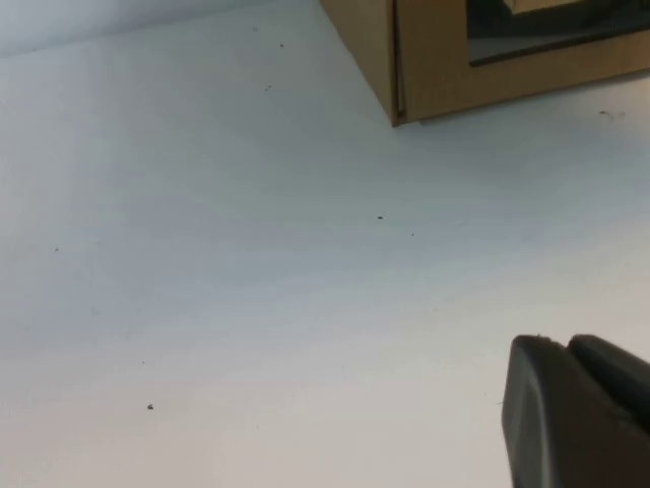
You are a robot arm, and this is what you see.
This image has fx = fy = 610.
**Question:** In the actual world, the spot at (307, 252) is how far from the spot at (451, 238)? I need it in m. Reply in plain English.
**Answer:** From the spot at (307, 252) to the spot at (451, 238) it is 0.080 metres.

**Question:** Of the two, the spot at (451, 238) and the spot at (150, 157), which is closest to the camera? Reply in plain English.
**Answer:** Between the spot at (451, 238) and the spot at (150, 157), the one closer to the camera is the spot at (451, 238).

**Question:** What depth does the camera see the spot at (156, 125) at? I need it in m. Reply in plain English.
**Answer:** The camera is separated from the spot at (156, 125) by 0.487 metres.

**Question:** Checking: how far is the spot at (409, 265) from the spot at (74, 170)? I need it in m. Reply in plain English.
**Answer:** Between the spot at (409, 265) and the spot at (74, 170), the distance is 0.267 metres.

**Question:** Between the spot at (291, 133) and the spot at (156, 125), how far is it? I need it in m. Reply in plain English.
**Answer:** The Euclidean distance from the spot at (156, 125) to the spot at (291, 133) measures 0.115 metres.

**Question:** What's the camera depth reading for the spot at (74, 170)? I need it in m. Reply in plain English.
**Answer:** From the viewpoint of this photo, the spot at (74, 170) is 0.450 metres away.

